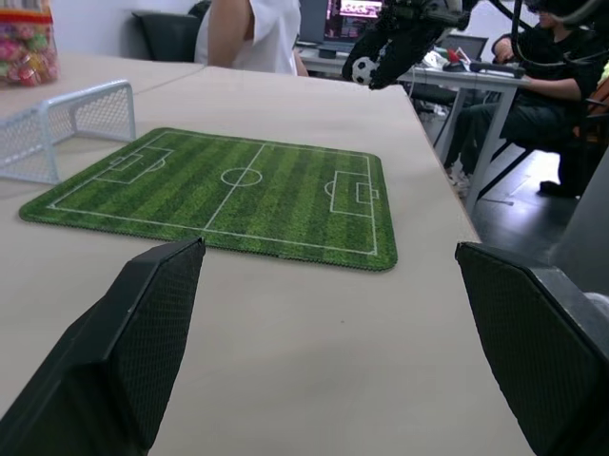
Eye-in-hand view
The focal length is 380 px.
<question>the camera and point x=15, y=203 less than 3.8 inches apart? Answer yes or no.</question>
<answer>No.</answer>
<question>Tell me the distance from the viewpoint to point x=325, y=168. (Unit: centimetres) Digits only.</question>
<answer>33.2</answer>
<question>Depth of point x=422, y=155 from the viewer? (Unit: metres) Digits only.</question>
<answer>0.390</answer>
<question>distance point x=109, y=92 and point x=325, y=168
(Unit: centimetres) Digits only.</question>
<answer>19.3</answer>
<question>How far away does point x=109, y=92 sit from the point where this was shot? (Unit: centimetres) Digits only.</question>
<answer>31.0</answer>
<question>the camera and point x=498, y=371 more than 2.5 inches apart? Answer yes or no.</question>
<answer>Yes.</answer>
